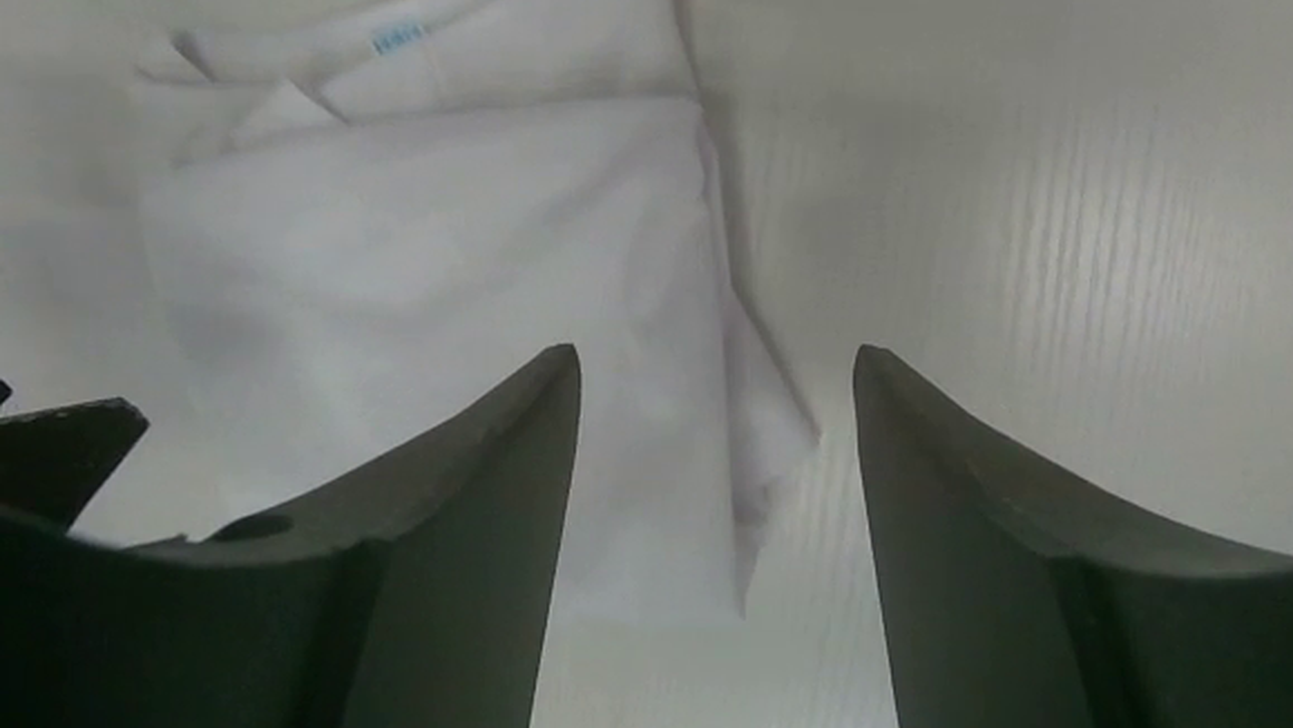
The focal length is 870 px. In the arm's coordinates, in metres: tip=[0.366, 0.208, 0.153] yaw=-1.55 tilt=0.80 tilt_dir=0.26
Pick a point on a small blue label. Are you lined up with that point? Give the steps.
Small blue label: pixel (394, 36)
Where the gripper would land, going straight down: (819, 286)
Error right in the picture ~ -0.151 m
Error up in the picture ~ 0.086 m
Picture right, in the arm's axes = (cos(yaw), sin(yaw)) = (cos(-1.55), sin(-1.55)) = (0.021, -1.000)
Picture up, in the arm's axes = (-sin(yaw), cos(yaw)) = (1.000, 0.021)
Move = error right * picture right + error up * picture up = -0.151 * (0.021, -1.000) + 0.086 * (1.000, 0.021) = (0.083, 0.153) m
Target = tip + move = (0.366, 0.208) + (0.083, 0.153) = (0.449, 0.361) m
Length of the move = sqrt(0.083**2 + 0.153**2) = 0.174 m
Lined up (within 0.02 m)? 0.174 >= 0.02, so no
